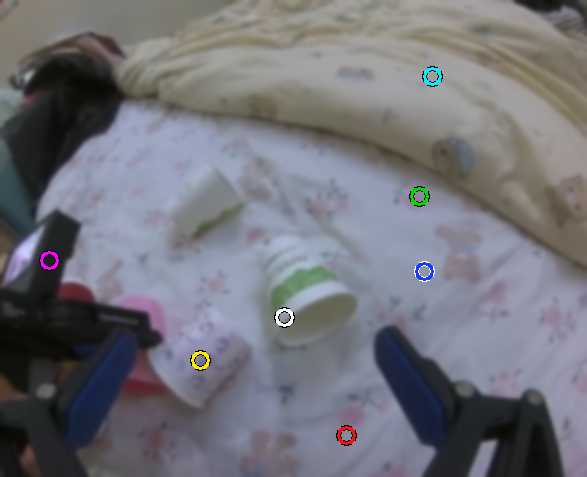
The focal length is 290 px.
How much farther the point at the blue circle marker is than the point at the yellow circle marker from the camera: 5.2 cm.
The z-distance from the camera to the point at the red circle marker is 19.3 cm.
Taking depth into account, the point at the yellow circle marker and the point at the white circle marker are 7.3 cm apart.
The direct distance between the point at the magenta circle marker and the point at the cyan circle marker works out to 45.8 cm.
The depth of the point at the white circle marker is 20.9 cm.
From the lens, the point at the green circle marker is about 29.7 cm away.
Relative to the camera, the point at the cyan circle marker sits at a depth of 31.7 cm.
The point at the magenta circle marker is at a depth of 13.6 cm.
